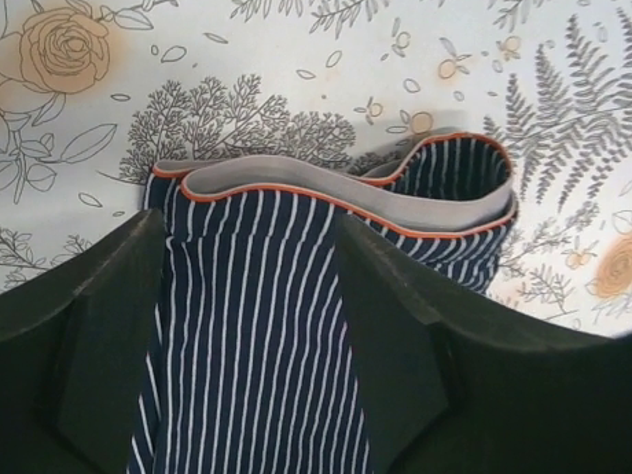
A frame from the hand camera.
> The striped cloth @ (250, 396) within 200 mm of the fingers' ends? (Y/N)
Y
